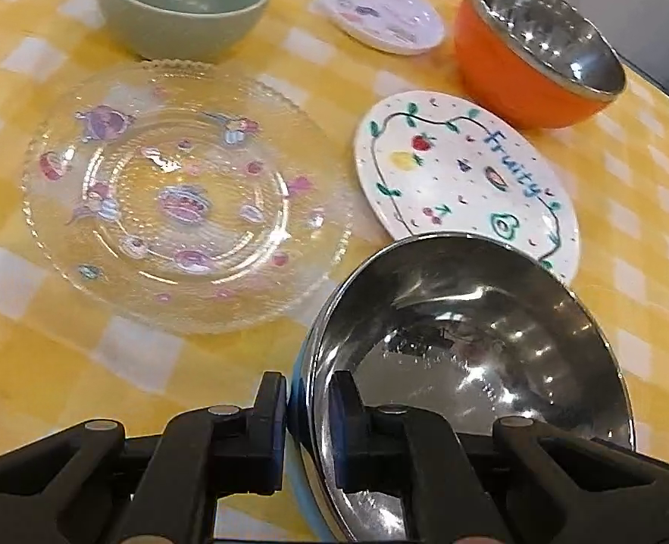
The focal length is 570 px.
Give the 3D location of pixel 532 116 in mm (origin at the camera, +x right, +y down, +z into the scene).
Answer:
(123, -95, 327)

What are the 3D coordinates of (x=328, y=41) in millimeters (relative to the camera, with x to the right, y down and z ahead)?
(-3, -144, 335)

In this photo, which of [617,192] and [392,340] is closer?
[392,340]

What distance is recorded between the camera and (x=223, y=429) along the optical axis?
0.098 metres

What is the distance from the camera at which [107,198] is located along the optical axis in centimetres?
22.1

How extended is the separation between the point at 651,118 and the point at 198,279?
463 mm

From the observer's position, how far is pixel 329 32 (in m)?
0.341

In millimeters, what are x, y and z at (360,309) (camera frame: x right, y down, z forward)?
(7, 11, 164)

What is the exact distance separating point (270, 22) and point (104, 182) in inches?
6.54

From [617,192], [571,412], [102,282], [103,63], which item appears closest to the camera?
[571,412]

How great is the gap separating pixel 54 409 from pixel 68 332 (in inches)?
1.20

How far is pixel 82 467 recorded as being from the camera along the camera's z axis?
7.6 cm

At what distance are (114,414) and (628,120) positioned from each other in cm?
46.4

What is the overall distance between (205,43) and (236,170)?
0.215 feet

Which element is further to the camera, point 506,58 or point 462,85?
point 462,85

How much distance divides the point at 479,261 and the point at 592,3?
64.69 inches

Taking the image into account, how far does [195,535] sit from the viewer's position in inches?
2.48

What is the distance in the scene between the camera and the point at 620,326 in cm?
30.5

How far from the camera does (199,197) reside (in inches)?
9.41

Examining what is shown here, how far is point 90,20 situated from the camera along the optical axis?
0.897 feet

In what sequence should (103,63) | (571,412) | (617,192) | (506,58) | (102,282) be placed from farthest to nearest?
(617,192) > (506,58) > (103,63) > (102,282) > (571,412)

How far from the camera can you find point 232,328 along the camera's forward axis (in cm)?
21.4

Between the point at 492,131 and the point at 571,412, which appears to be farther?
the point at 492,131
